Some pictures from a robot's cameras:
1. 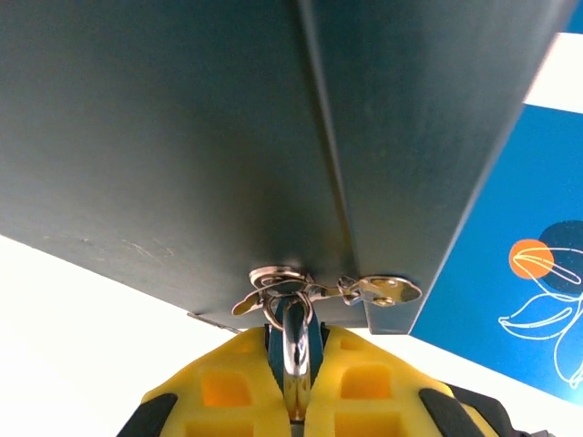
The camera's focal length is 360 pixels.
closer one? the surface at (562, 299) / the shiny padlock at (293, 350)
the shiny padlock at (293, 350)
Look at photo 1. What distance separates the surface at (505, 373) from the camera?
56.6 centimetres
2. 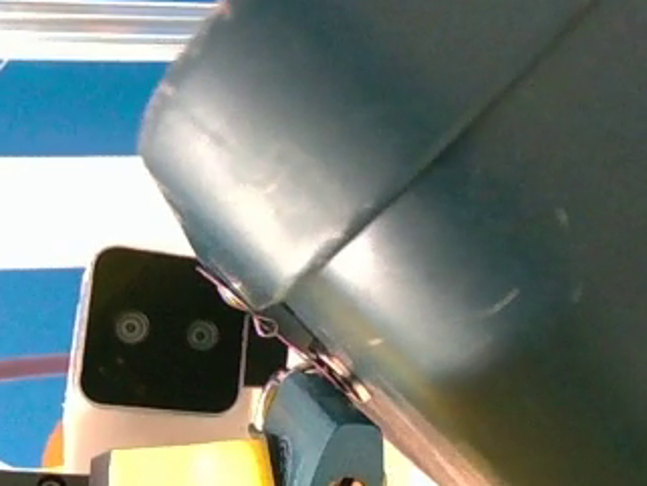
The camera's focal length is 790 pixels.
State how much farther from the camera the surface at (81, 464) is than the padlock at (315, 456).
8.9 centimetres
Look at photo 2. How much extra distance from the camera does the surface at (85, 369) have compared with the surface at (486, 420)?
13.5 centimetres
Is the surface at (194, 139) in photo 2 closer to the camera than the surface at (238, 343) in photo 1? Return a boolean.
true
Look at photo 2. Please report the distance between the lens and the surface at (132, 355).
20.1 centimetres
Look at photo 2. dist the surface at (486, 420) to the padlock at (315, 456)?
5.5 centimetres
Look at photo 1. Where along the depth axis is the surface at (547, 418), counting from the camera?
54.1 centimetres
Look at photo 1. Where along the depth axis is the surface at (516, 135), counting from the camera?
56.5 centimetres
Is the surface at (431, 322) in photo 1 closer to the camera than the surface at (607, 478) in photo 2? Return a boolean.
false
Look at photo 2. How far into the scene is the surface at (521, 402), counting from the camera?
5.9 centimetres
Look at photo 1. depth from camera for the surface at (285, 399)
6.1 centimetres
